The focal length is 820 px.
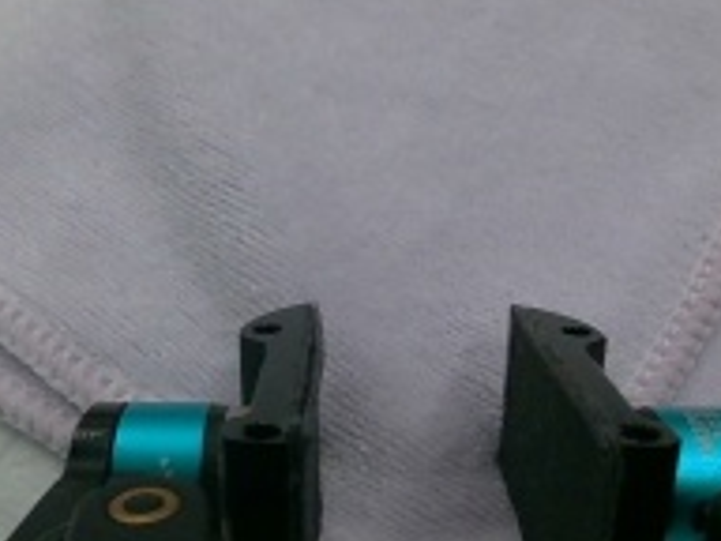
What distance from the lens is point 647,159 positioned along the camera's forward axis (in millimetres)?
136

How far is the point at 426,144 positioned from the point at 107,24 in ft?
0.19

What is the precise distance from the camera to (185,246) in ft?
0.37

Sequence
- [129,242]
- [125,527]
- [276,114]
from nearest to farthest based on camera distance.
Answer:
[125,527] < [129,242] < [276,114]

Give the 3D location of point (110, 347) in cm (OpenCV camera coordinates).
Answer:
(-3.1, 1.0, 10.0)

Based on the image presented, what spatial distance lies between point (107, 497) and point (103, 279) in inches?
1.73

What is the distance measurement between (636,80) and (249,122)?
71 millimetres

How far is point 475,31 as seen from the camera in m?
0.15

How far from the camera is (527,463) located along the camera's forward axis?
8.7cm

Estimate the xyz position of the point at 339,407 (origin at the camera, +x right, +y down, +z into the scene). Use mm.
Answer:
(-3, 17, 98)

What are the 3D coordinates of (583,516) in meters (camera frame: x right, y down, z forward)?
(0.020, 0.022, 0.072)

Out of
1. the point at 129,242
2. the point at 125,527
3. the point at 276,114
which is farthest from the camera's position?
the point at 276,114

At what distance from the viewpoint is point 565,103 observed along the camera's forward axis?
145mm

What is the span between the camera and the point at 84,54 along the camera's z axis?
135 mm

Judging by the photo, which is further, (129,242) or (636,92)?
(636,92)

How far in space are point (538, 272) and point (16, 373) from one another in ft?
0.23

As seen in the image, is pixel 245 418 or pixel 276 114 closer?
pixel 245 418

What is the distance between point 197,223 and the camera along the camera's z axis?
0.377 feet

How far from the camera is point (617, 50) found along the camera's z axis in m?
0.16

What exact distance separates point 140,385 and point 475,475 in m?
0.04

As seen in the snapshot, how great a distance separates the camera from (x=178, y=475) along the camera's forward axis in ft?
0.25

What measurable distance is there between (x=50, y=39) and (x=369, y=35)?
2.16 inches

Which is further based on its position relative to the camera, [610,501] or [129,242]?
[129,242]
